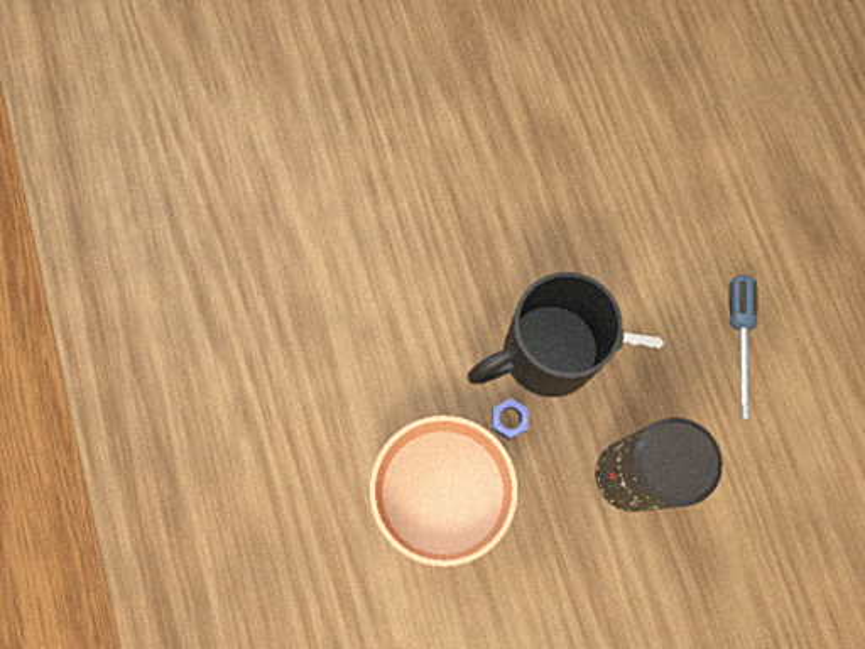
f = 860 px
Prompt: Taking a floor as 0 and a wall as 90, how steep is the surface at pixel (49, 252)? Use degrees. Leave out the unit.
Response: 0

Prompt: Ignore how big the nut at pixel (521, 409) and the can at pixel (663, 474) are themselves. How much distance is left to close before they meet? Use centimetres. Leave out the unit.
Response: 5.7

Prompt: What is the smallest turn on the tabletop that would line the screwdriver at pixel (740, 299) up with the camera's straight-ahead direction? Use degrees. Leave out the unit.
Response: 4

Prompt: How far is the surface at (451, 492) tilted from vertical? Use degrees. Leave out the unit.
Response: 90

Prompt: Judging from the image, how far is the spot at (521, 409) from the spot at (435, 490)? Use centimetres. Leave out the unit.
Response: 8.7

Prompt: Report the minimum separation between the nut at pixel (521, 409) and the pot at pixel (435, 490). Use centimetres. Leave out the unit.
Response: 1.1

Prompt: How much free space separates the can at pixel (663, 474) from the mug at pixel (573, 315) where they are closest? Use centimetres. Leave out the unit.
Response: 4.7

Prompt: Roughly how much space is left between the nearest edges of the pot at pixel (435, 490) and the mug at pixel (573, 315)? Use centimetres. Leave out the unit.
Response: 2.6

